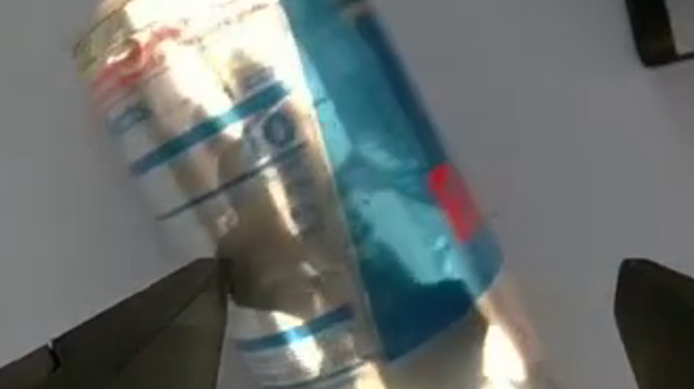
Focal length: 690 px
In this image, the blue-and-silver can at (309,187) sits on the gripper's left.
